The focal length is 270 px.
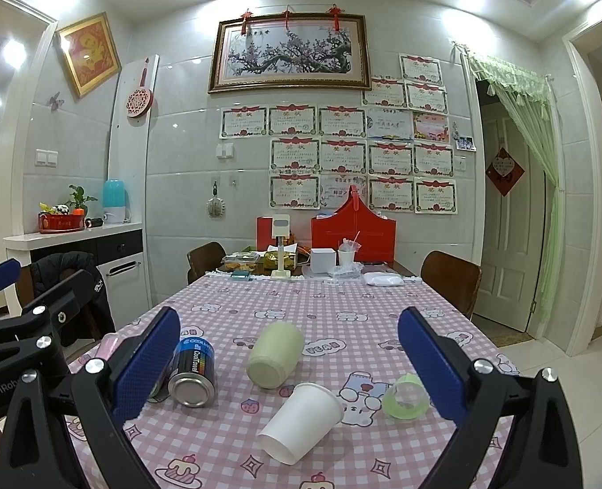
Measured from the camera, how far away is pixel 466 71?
129.2cm

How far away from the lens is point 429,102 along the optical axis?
1.36 metres

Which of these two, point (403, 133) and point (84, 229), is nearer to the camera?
point (84, 229)

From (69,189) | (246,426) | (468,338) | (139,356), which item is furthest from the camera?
(69,189)

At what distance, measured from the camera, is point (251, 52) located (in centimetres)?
137.0

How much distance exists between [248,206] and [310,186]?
0.36 m

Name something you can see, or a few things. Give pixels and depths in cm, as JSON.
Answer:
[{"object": "cup", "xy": [301, 421], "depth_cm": 25.0}, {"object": "table", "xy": [444, 324], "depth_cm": 59.3}, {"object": "can", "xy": [193, 369], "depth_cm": 31.7}]

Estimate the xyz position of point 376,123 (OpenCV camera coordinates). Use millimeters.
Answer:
(439, -683, 1406)

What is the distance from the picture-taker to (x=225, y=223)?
5.060 feet

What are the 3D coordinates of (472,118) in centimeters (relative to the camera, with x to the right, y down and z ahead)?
(110.4, -77.9, 134.9)

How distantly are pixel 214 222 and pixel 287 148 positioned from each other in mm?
603

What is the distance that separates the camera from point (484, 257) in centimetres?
214.0

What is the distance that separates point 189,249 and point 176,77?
1158 millimetres

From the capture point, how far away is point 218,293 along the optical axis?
2.672 ft

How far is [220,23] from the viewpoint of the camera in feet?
4.39

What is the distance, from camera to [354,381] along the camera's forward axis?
40.5 centimetres

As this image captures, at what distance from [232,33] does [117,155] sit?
1.13 meters

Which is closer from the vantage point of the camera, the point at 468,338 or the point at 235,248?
the point at 468,338
